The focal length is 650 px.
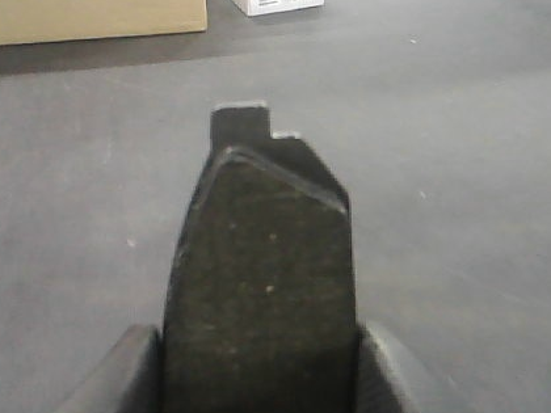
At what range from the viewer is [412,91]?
816mm

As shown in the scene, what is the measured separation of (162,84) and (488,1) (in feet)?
1.94

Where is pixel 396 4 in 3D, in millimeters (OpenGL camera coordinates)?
(205, 343, -1111)

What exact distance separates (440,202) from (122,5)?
616 mm

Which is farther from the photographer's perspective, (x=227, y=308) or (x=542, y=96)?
(x=542, y=96)

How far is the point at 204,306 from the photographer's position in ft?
0.41

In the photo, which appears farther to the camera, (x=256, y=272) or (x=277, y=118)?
(x=277, y=118)

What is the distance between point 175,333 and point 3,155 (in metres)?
0.65

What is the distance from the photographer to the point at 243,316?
0.411ft

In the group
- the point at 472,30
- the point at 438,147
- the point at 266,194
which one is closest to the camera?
the point at 266,194

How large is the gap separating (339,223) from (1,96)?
2.693ft

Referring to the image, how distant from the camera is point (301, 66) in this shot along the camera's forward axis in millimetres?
898

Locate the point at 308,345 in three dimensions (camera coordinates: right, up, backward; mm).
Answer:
(6, -27, -125)

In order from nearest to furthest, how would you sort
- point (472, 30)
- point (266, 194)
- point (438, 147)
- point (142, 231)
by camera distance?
point (266, 194), point (142, 231), point (438, 147), point (472, 30)

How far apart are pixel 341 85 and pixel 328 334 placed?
0.74 metres

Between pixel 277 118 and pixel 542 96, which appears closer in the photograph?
pixel 277 118

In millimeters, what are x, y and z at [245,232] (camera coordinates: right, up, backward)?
(-6, -5, -121)

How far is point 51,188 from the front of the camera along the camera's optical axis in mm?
648

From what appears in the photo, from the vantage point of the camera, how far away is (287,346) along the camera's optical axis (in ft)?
0.41

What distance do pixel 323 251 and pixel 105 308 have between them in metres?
0.41

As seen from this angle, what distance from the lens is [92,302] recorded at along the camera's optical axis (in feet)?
1.66

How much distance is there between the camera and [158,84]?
85.9 centimetres

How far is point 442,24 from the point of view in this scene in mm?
1019
